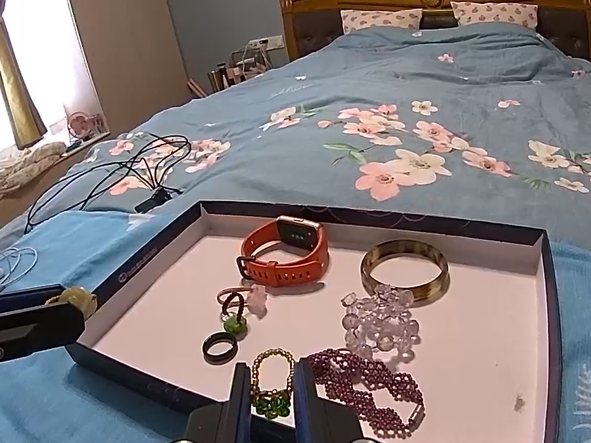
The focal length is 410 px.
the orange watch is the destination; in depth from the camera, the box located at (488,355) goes farther
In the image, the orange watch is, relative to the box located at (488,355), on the left.
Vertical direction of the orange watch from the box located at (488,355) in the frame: up
